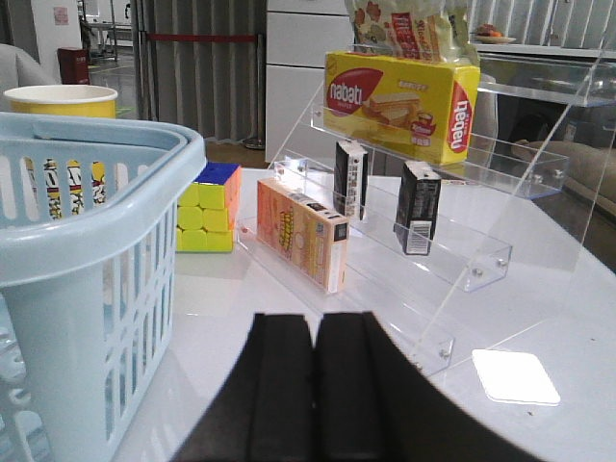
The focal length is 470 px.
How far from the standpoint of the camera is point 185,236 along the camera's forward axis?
0.567m

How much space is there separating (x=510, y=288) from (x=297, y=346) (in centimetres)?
50.4

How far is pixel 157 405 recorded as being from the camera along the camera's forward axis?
1.153 feet

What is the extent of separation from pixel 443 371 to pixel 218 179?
1.042 feet

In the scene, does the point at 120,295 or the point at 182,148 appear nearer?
the point at 120,295

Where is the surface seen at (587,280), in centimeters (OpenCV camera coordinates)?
(33.5, 7.2, 56.7)

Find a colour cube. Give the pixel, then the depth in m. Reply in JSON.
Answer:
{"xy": [210, 208], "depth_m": 0.552}

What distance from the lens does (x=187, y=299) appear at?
484mm

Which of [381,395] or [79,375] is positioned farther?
[79,375]

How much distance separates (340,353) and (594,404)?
37.4 centimetres

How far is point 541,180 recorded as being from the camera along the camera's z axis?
0.390 meters

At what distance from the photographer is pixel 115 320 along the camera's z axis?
0.262m

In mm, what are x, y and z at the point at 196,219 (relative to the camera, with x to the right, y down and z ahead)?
(-128, 0, 559)

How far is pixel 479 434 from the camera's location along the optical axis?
0.072 m

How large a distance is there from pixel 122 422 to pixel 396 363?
0.268 m

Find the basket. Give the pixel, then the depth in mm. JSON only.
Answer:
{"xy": [87, 249], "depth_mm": 197}

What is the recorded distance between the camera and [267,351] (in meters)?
0.095

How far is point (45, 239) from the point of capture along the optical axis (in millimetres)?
186

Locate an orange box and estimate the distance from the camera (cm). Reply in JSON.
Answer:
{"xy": [299, 234], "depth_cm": 51.5}

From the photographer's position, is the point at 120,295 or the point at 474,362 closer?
the point at 120,295

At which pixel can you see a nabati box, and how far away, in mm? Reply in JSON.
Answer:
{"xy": [399, 92], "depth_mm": 476}
